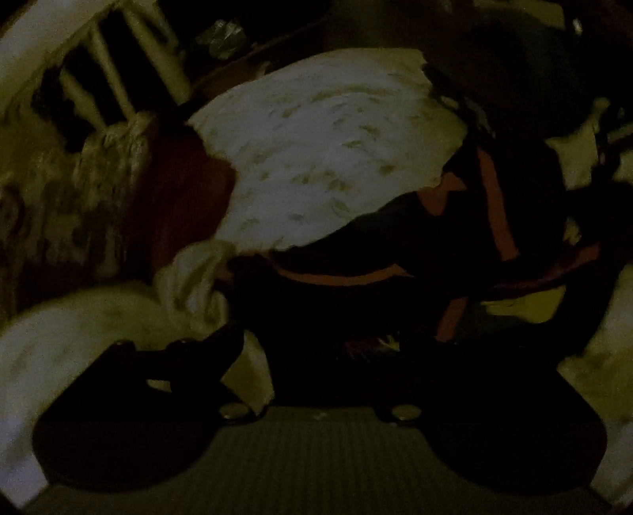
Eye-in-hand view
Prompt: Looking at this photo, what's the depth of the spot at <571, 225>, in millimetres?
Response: 233 mm

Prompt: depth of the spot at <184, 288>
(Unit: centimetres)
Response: 35.2 cm

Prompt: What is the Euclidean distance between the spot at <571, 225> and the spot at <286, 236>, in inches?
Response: 15.0 in

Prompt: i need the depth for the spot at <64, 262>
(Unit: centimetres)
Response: 29.3 cm

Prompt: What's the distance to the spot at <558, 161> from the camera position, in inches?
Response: 10.6 in

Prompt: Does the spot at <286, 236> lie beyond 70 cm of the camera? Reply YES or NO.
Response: NO

